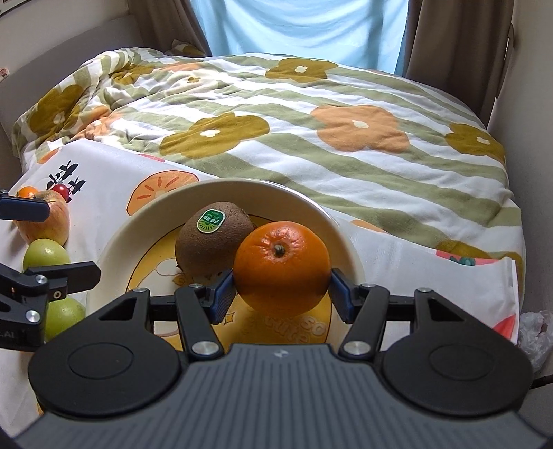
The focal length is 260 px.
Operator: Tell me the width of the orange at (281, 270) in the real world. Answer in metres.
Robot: I'd say 0.048 metres.
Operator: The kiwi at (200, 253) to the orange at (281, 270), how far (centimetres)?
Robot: Straight line: 7.8 centimetres.
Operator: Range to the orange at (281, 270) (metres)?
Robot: 0.115 metres from the camera.
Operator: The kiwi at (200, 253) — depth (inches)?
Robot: Its depth is about 6.7 inches.
